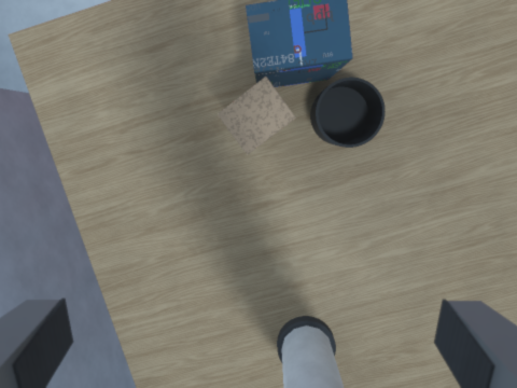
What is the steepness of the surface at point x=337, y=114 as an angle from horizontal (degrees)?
0
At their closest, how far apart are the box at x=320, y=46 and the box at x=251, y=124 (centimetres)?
0.8
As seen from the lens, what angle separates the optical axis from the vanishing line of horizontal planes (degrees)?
81
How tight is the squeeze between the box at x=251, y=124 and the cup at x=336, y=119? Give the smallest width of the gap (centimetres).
3.4
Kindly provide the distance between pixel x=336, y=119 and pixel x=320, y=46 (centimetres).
18.4
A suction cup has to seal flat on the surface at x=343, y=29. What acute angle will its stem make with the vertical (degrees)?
0
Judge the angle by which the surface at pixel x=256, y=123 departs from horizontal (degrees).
0
